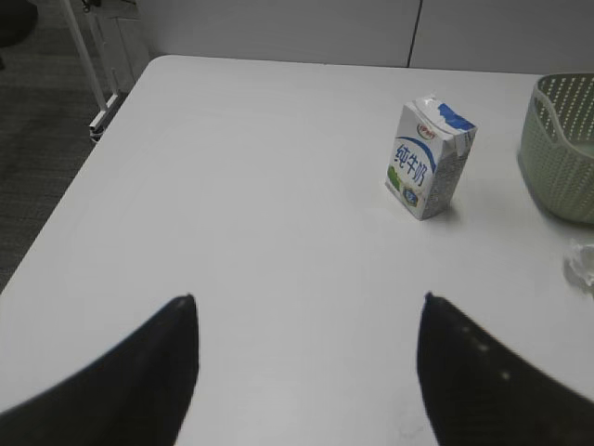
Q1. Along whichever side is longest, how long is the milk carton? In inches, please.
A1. 4.6 in

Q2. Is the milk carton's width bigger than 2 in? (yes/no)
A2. Yes

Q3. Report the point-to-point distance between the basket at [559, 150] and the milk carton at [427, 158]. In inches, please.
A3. 4.9 in

